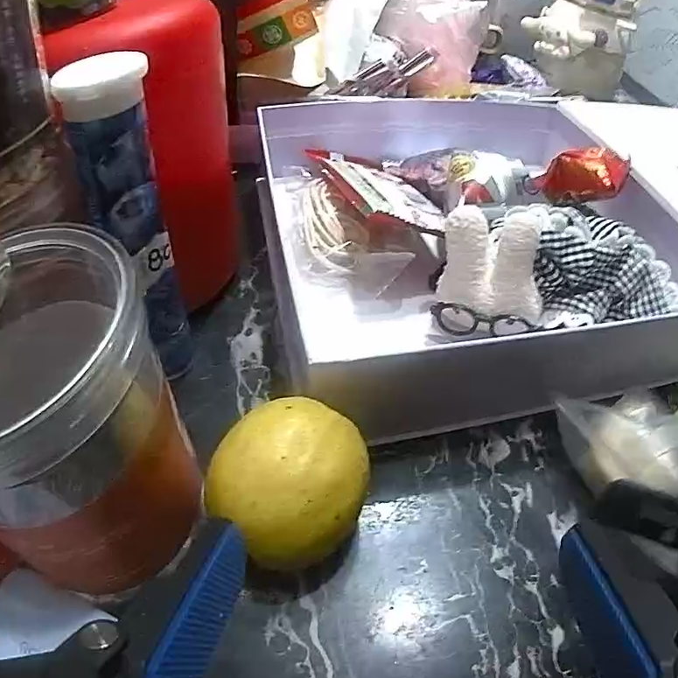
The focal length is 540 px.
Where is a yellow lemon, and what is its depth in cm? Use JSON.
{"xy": [290, 473], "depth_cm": 16.1}
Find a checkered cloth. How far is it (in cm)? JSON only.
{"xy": [596, 272], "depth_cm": 24.6}
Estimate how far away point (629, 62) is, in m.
0.690
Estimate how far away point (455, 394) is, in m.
0.213
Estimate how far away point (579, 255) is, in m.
0.239
